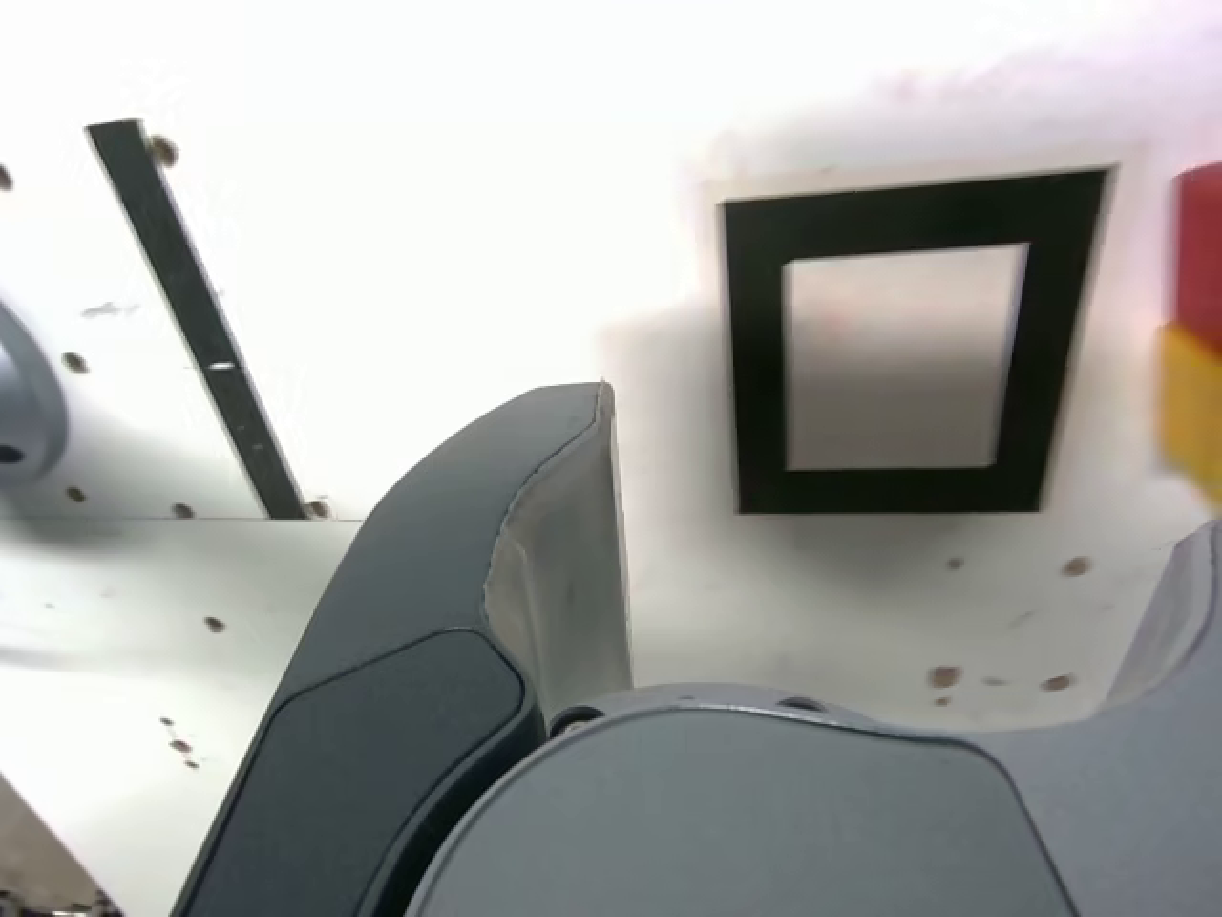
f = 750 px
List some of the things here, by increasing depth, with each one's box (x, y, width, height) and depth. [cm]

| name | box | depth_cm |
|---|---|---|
| red block | [1174, 162, 48, 191] | 18.5 |
| black square frame | [722, 168, 391, 346] | 19.1 |
| black strip | [88, 120, 218, 400] | 22.8 |

